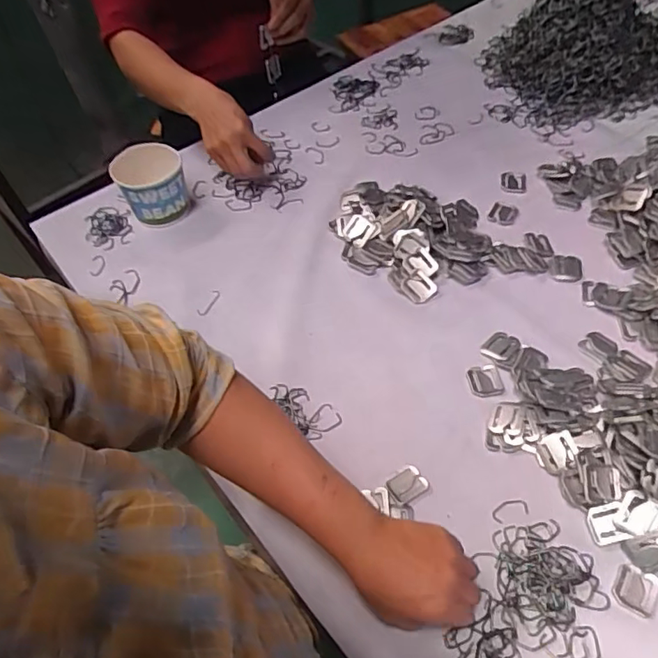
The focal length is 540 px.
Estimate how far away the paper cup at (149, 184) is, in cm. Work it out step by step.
Edges: (131, 146), (177, 219)
Real size: about 12.1 cm
Size in pixels = sqrt((177 - 131)^2 + (219 - 146)^2) = 86 px
Depth = focal length * real size / size in pixels = 540 * 12.1 / 86 = 76.0 cm
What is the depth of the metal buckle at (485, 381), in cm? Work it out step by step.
Edges: (468, 381), (502, 381)
Real size: about 3.9 cm
Size in pixels = 502 - 468 = 34 px
Depth = focal length * real size / size in pixels = 540 * 3.9 / 34 = 61.9 cm
